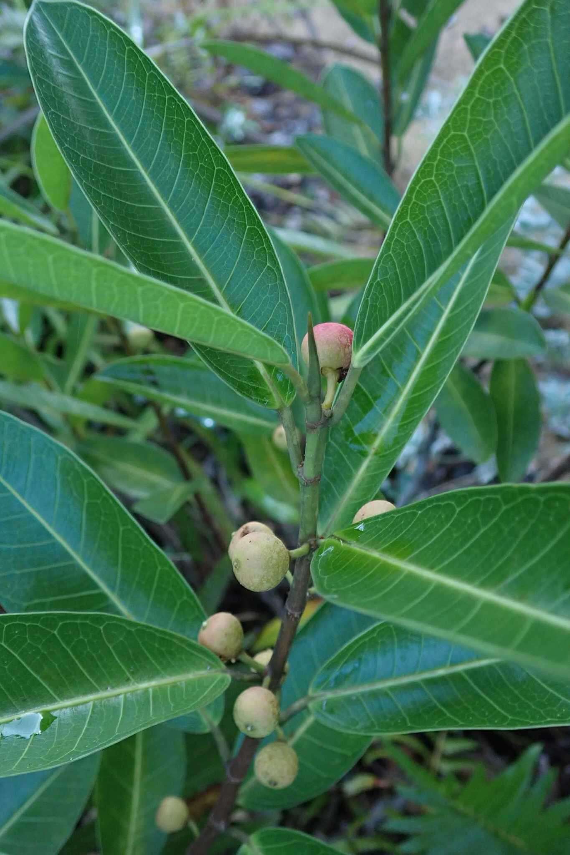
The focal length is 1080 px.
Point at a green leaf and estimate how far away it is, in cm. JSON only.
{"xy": [400, 390], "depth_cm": 28.0}
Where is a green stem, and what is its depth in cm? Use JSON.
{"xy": [291, 438], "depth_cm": 25.4}
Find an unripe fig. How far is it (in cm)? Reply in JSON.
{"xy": [260, 561], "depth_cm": 24.9}
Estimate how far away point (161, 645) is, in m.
0.272
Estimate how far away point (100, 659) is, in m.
0.263
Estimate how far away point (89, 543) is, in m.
0.315
